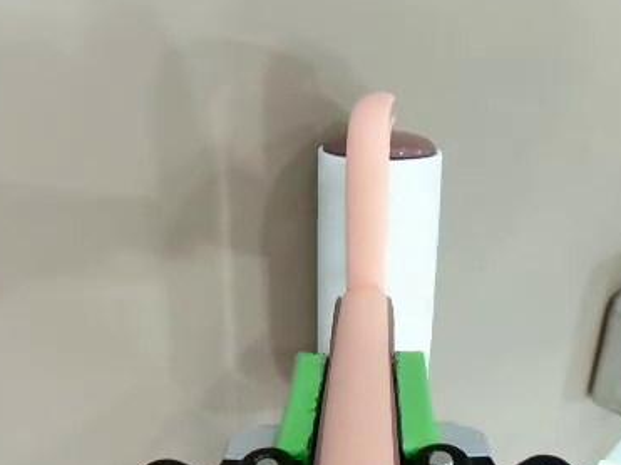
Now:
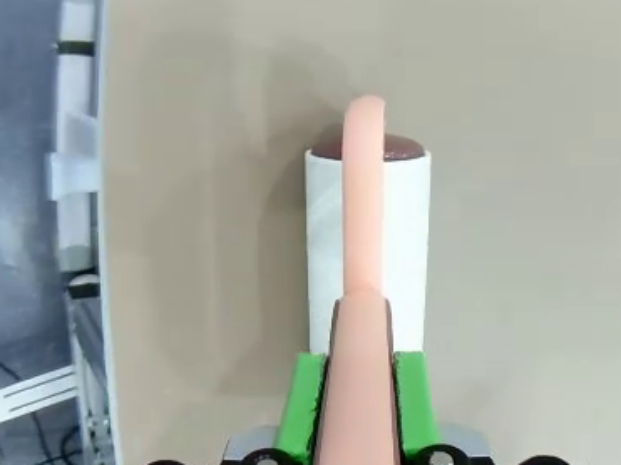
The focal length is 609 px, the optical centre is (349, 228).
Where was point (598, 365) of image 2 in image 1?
[472, 395]
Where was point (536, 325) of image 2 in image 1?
hidden
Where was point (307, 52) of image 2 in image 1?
out of view
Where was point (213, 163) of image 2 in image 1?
out of view
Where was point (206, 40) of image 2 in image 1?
out of view
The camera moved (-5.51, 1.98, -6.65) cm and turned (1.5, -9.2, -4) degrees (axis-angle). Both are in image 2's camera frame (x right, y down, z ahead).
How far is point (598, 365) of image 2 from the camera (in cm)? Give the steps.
Match in image 1: (472, 395)
Lens distortion: too large to triangulate
Depth ≈ 40.4 cm
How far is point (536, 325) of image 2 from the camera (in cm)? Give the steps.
Match in image 1: hidden, so can't triangulate
Depth ≈ 34.6 cm
